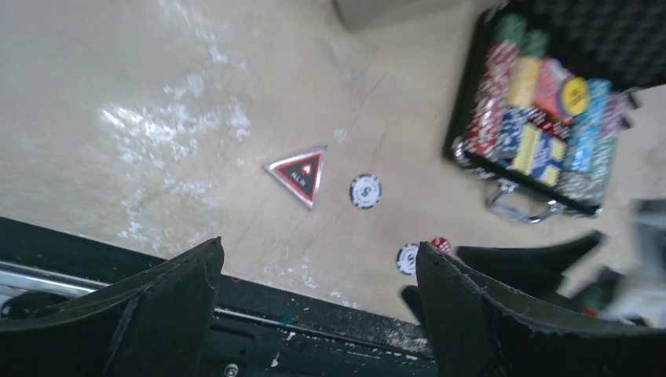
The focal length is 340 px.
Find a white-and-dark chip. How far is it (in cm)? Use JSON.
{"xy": [366, 184], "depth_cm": 38.9}
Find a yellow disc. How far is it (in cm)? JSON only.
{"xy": [574, 92], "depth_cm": 47.1}
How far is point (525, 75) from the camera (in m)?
0.424
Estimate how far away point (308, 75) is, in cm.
35.8
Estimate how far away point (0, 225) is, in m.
0.265
